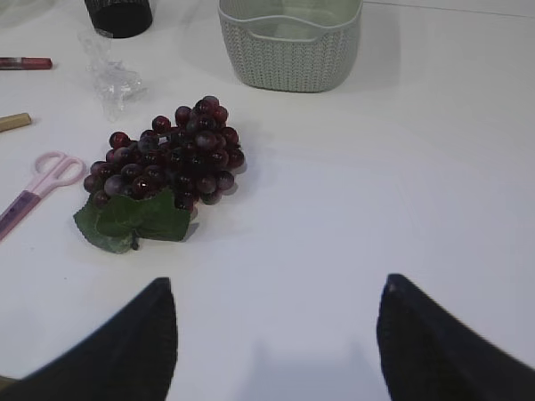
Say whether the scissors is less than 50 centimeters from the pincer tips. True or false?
true
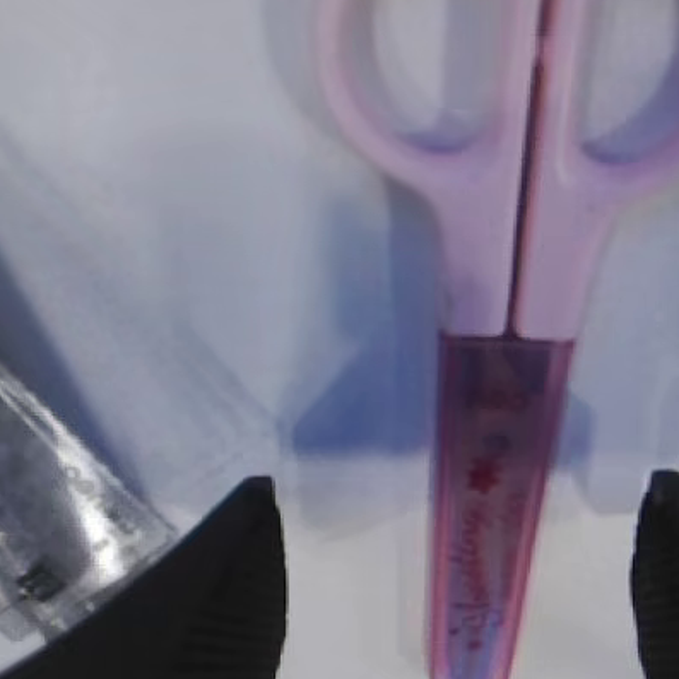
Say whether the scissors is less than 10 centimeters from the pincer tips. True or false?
true
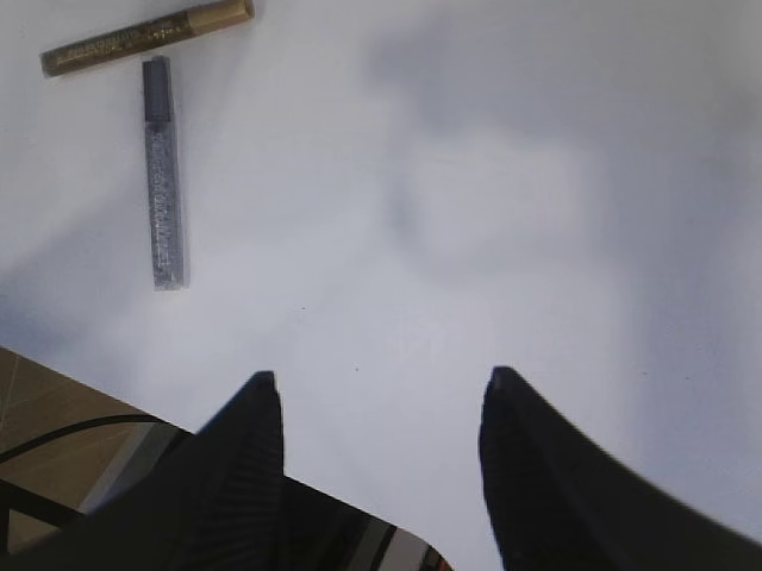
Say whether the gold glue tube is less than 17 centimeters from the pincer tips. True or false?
false
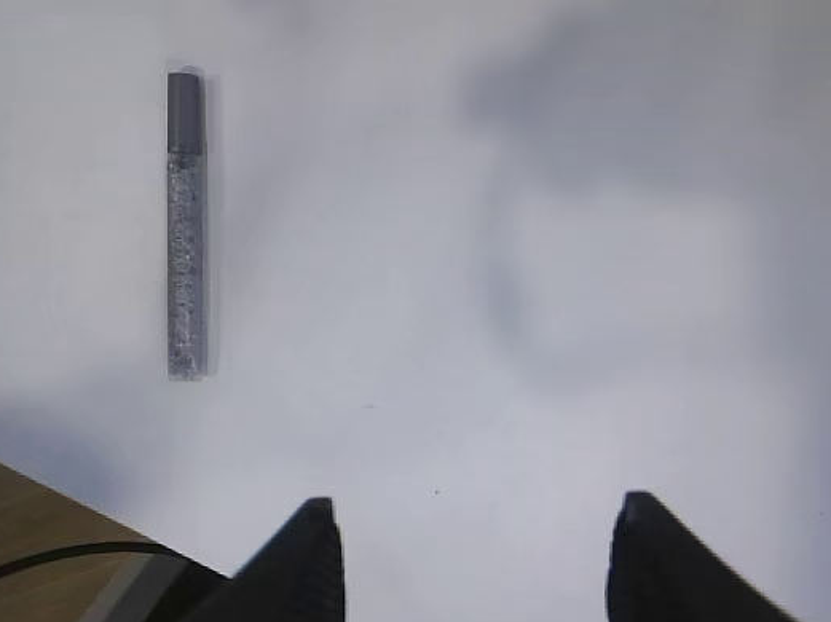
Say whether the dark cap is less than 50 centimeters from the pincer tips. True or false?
true
